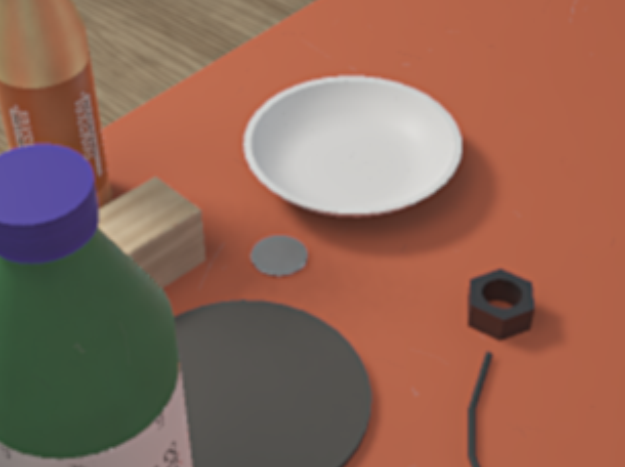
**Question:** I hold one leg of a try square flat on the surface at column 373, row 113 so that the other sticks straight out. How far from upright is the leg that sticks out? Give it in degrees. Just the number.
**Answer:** 35

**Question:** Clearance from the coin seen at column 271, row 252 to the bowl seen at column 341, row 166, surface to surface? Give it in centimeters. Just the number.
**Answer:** 1.4

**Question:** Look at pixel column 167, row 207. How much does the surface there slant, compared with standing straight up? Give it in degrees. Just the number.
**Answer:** 90

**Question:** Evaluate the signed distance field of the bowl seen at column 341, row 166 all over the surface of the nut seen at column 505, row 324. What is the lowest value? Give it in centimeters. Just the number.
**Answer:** 4.7

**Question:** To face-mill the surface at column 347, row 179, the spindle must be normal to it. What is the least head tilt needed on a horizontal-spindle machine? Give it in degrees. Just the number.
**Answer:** 90

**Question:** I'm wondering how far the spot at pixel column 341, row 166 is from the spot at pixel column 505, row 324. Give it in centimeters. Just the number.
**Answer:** 12.4

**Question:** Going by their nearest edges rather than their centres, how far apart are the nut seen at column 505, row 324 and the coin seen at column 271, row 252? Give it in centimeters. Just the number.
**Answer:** 7.1

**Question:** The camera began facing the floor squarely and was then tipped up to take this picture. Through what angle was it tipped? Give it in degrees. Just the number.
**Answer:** 47

